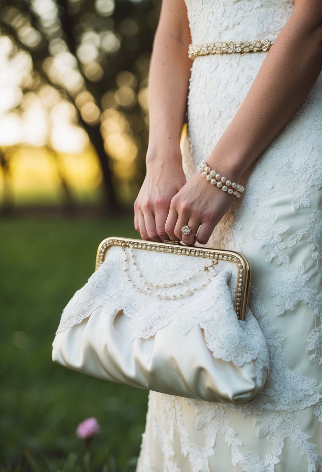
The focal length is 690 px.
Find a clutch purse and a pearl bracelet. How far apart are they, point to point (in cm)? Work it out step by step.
Clutch purse: at (166, 322), depth ≈ 84.8 cm
Pearl bracelet: at (220, 181), depth ≈ 87.3 cm
Offset across the image ≈ 19.0 cm
Depth offset = 87.3 − 84.8 = 2.5 cm
Distance = √(offset across the image² + depth offset²) = √(19.0² + 2.5²) = 19.2 cm
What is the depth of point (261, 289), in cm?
87.6
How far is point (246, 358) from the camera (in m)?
0.801
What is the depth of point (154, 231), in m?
0.927
